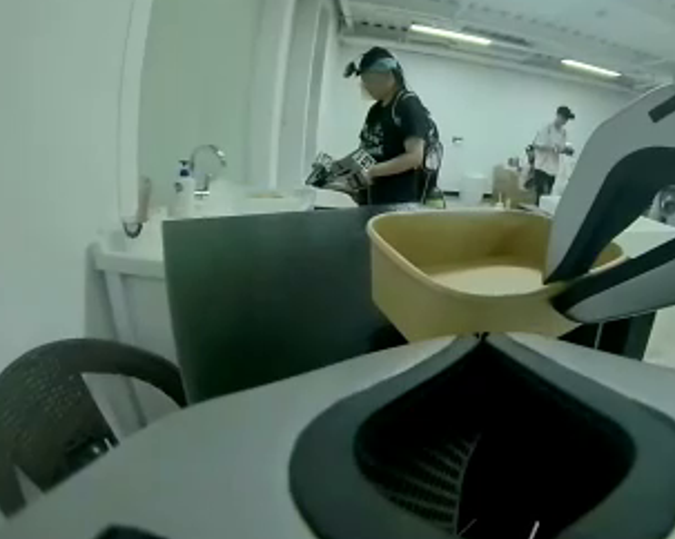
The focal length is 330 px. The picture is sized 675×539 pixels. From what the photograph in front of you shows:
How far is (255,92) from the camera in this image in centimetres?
241.3

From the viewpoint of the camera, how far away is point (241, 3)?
5.870 ft

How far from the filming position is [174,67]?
135.4cm

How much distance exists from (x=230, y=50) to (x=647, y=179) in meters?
2.313

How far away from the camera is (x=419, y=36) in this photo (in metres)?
3.683

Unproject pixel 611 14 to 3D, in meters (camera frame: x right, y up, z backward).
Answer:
(2.829, 2.740, -2.098)

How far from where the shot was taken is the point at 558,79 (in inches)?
132.86

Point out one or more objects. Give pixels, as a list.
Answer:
- container [448,275]

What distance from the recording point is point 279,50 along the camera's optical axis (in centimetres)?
226.9

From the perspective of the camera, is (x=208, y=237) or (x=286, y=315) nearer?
(x=286, y=315)

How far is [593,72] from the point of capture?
319.2 centimetres

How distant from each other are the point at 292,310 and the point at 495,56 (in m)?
4.703

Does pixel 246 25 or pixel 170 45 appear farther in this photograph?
pixel 246 25

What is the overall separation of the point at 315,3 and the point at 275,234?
11.708 ft

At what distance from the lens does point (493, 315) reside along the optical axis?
0.482 feet

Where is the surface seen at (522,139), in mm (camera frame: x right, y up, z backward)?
(2432, 1718, -3814)

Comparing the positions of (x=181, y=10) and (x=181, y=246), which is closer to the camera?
(x=181, y=246)
